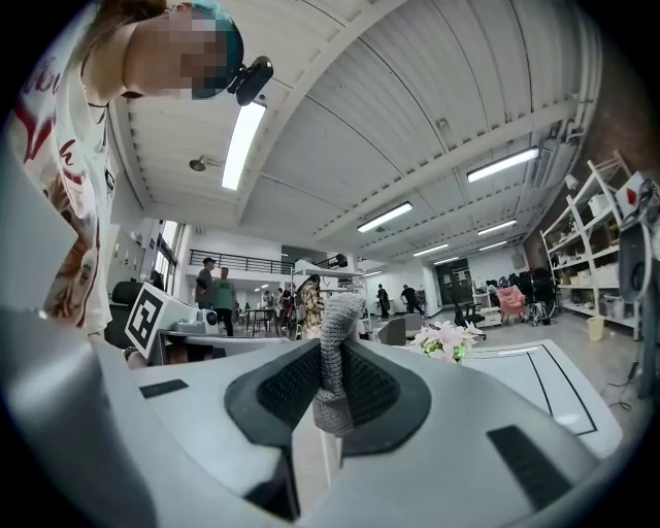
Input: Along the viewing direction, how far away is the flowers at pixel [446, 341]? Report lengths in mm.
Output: About 343mm.
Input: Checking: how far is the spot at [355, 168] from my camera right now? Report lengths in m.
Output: About 2.118m.
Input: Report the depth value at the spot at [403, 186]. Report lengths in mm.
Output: About 2285mm.
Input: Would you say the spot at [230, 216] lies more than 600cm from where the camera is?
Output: No.
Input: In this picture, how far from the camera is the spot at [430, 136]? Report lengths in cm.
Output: About 149.8cm.
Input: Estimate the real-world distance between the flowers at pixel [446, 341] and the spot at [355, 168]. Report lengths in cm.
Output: About 240.7cm.
